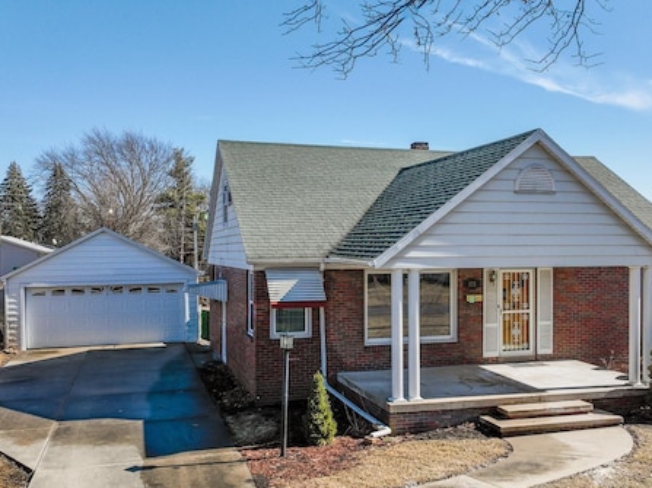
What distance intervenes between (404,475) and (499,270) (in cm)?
645

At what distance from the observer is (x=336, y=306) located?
11800 millimetres

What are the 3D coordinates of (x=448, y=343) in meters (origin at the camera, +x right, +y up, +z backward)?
(2.60, -2.11, -12.39)

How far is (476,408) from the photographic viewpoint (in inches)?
374

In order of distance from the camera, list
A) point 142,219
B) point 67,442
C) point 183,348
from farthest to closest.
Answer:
point 142,219
point 183,348
point 67,442

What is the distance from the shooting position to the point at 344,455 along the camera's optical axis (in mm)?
8362

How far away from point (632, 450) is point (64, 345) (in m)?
17.5

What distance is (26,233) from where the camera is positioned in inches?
2179

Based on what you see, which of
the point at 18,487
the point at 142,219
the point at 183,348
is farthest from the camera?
the point at 142,219

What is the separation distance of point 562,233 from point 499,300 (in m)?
3.05

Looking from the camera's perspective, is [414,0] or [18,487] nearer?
[414,0]

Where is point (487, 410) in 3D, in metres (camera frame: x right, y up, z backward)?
(2.66, -2.73, -9.56)

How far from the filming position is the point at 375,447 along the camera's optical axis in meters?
8.62

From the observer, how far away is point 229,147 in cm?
1535

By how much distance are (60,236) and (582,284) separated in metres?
49.4

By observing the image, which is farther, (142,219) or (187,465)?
(142,219)

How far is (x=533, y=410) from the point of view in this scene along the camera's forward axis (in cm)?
939

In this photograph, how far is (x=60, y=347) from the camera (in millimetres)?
19705

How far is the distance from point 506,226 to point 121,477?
22.9ft

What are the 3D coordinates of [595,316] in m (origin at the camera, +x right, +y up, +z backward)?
(6.09, -1.65, -13.18)

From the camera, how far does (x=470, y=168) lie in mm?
10569

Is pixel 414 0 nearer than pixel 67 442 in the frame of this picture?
Yes

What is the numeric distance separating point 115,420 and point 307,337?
3865mm
